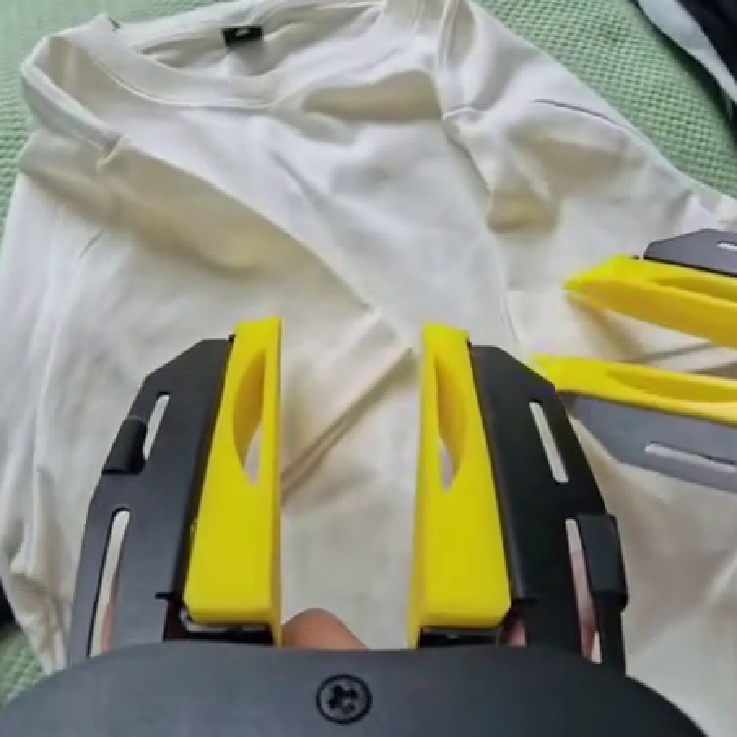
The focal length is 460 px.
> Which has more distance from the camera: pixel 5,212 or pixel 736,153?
pixel 736,153
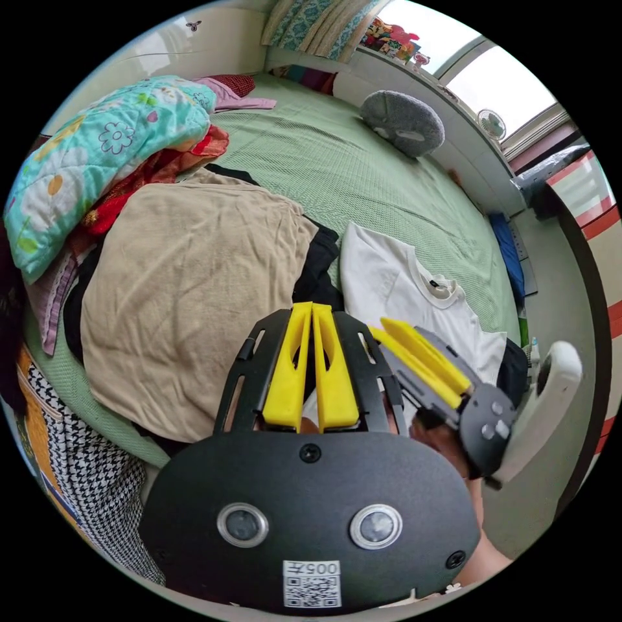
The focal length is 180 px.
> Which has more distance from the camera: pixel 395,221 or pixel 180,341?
pixel 395,221
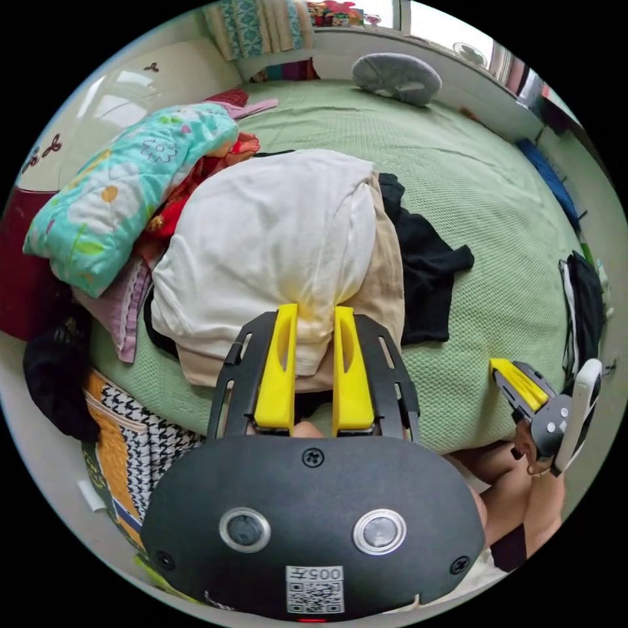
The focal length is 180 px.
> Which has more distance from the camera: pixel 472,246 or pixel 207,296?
pixel 472,246
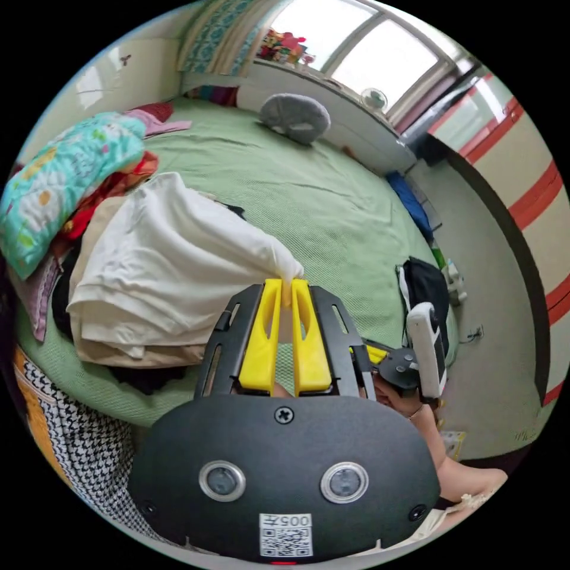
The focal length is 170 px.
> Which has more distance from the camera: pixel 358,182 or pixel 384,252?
pixel 358,182
